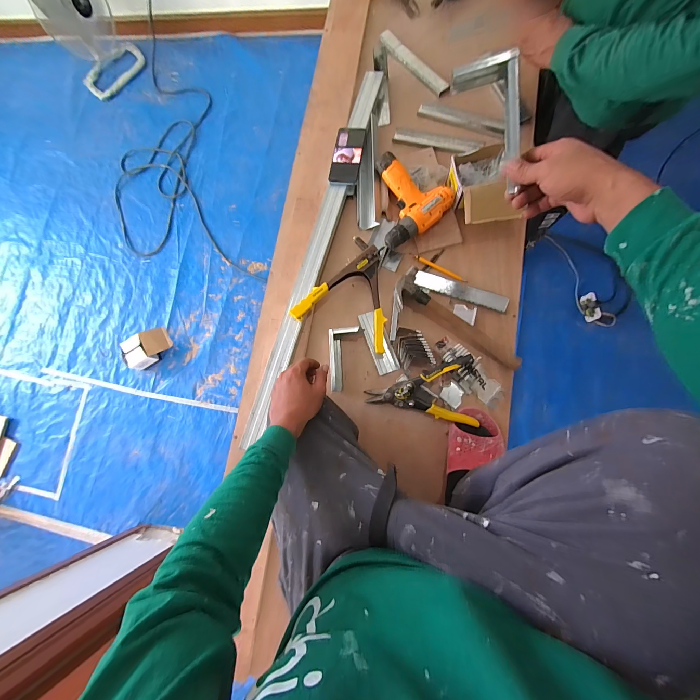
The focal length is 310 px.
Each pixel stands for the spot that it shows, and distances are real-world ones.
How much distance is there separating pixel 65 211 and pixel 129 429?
4.248 feet

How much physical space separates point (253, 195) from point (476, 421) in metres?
1.62

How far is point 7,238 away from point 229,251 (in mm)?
1345

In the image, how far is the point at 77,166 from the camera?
1791mm

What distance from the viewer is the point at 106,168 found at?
1.78 m

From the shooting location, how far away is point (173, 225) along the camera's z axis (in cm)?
168.7

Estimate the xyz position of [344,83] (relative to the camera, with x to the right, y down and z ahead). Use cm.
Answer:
(-1.5, -73.9, 86.1)

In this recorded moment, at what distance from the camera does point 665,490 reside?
20.1 cm

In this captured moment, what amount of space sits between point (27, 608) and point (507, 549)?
140.0 centimetres

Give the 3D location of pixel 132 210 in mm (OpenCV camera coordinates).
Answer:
(-1225, -783, 1745)

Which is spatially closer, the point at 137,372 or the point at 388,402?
the point at 388,402

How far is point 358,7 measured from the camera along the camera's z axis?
887mm

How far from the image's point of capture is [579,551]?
23.8 cm

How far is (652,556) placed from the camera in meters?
0.20

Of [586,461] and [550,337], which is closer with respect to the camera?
[586,461]

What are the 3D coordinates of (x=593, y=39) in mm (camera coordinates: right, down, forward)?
(430, -548, 547)

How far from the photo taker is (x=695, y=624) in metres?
0.19

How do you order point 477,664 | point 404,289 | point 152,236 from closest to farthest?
point 477,664 < point 404,289 < point 152,236

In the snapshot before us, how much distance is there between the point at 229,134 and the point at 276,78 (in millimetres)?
476

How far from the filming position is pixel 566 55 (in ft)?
1.92

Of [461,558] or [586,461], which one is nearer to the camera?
[586,461]

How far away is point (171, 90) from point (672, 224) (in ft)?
8.24

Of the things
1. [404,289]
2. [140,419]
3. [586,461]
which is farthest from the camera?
[140,419]
